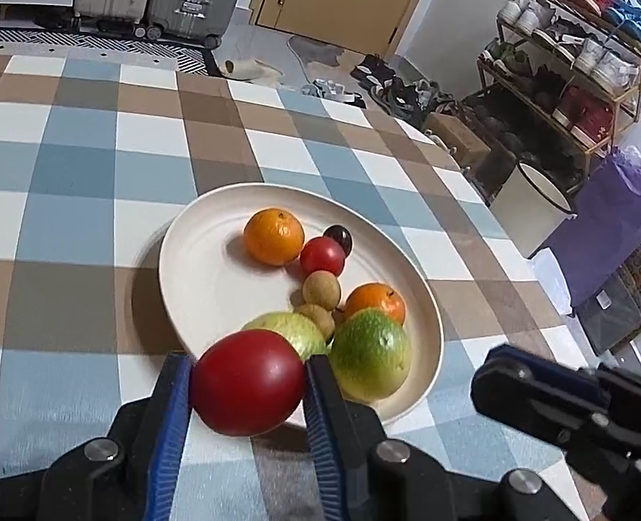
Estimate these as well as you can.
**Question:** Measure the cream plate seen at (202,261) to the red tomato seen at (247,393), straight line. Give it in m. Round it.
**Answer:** 0.19

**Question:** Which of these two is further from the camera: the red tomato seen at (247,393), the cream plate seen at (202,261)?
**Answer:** cream plate

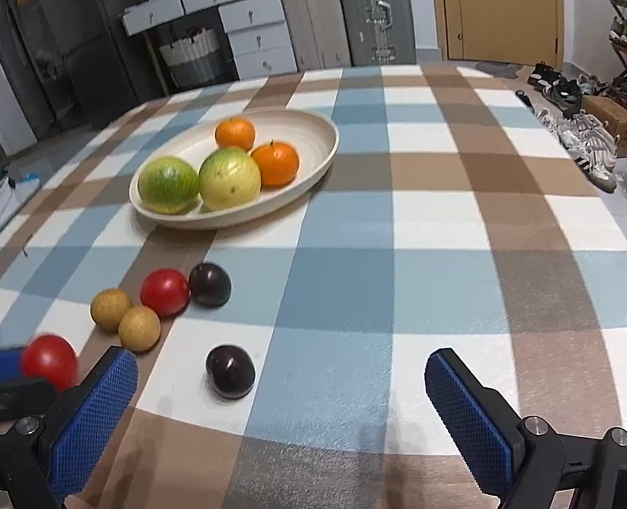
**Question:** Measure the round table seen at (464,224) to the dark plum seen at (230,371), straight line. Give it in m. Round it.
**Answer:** 0.18

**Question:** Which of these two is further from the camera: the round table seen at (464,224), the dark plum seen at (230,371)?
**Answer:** round table

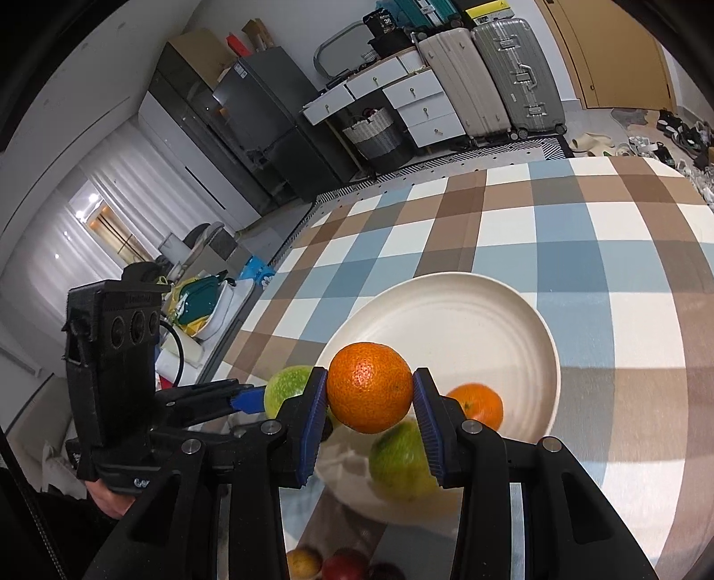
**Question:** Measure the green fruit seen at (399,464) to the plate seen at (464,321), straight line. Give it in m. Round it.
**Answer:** 0.13

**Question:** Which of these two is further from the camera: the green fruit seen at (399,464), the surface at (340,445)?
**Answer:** surface at (340,445)

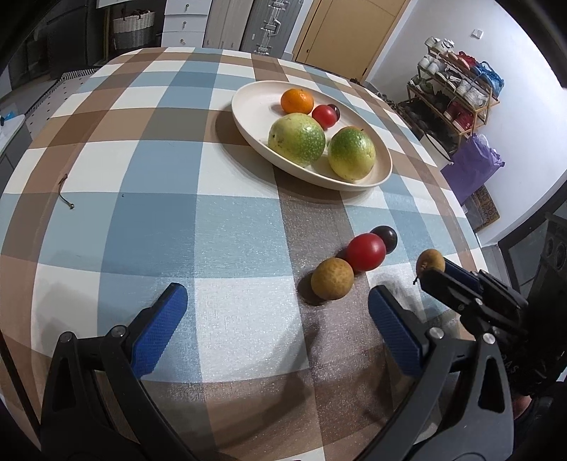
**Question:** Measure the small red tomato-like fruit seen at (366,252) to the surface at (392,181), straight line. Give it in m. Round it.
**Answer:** 0.16

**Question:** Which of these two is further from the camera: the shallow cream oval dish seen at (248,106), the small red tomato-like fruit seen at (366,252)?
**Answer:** shallow cream oval dish

